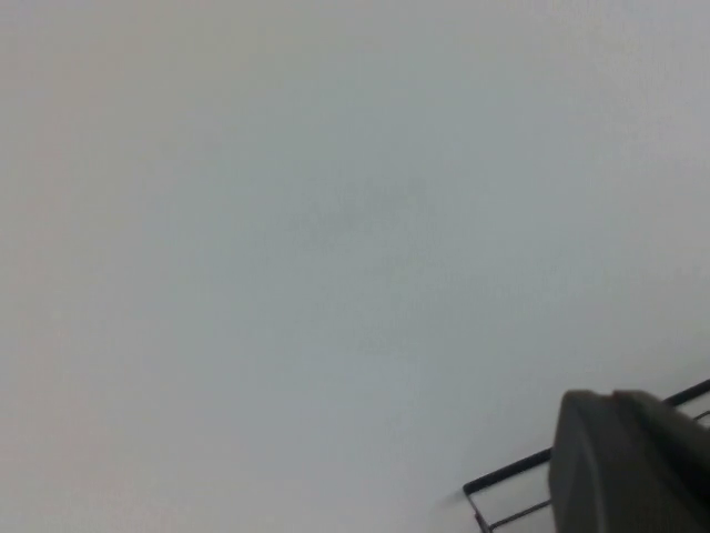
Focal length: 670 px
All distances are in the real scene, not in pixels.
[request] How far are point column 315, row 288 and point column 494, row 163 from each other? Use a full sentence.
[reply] The straight-line distance between point column 315, row 288 and point column 494, row 163 is 0.180 m.
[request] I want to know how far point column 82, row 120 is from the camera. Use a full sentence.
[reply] From the viewpoint of this photo, point column 82, row 120 is 0.477 m away.
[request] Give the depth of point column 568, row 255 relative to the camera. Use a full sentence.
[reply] From the lens, point column 568, row 255 is about 0.601 m away.
